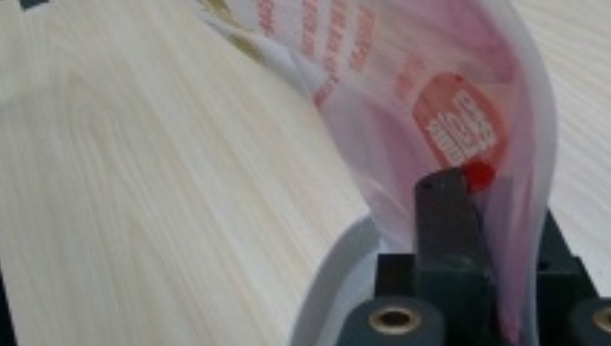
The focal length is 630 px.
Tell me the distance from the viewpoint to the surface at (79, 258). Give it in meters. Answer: 0.349 meters
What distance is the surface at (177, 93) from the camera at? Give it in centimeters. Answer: 42.7 centimeters
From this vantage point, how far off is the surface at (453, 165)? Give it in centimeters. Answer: 12.4 centimeters
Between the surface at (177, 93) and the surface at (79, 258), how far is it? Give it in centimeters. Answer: 12.8 centimeters
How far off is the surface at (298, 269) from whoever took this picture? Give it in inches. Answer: 12.2 inches
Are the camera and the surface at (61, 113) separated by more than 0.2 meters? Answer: yes
